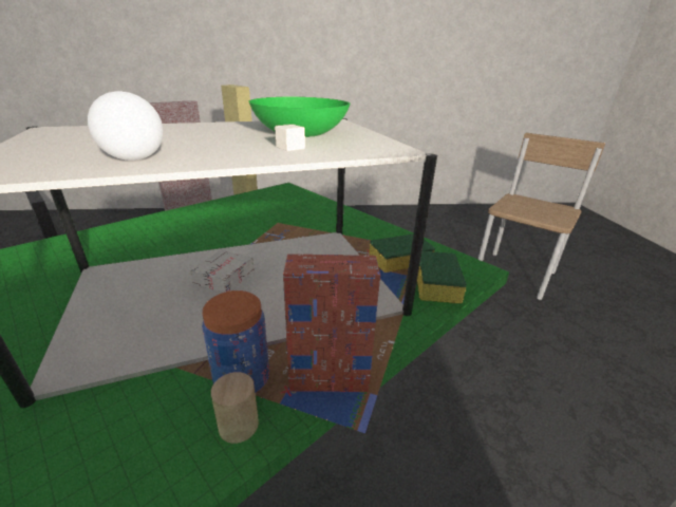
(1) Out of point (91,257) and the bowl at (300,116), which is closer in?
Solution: bowl at (300,116)
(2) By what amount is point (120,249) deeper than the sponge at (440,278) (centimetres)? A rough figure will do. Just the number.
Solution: 13
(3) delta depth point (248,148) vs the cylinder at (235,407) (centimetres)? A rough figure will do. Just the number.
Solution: 10
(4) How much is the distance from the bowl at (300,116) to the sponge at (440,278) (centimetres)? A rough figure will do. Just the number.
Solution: 33
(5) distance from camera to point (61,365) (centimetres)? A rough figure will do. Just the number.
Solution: 44
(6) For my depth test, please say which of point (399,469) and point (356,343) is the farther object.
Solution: point (399,469)
